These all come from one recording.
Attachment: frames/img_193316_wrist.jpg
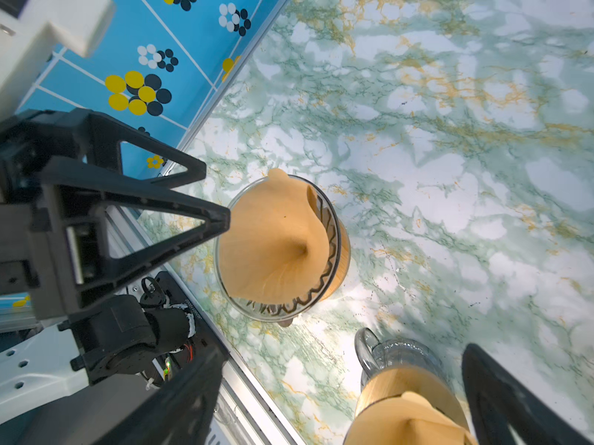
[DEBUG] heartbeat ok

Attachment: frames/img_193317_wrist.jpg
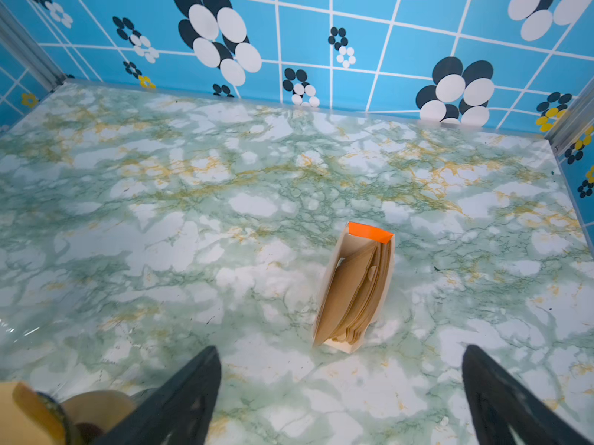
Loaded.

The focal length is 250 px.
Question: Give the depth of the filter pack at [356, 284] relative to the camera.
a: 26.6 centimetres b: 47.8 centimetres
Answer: a

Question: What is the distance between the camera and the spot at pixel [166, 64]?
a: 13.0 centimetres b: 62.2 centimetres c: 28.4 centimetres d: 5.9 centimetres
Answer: b

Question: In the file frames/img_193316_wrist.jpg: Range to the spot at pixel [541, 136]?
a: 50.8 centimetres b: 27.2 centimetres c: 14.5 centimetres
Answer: b

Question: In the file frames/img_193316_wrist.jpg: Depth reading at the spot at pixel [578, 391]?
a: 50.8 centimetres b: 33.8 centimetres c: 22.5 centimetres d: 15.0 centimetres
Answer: c

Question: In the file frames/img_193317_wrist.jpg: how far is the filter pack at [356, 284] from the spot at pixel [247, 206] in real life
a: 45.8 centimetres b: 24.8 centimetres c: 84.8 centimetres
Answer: b

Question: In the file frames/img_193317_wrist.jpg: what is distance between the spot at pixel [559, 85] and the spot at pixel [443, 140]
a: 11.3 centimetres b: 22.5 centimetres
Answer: b

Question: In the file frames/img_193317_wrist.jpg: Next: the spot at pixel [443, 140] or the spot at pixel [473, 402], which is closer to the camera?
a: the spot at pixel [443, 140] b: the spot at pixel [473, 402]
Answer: b

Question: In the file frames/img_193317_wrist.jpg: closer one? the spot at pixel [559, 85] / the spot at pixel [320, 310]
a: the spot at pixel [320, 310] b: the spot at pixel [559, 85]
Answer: a

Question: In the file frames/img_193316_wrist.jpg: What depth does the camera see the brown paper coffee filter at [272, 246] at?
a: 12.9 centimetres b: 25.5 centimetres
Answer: b

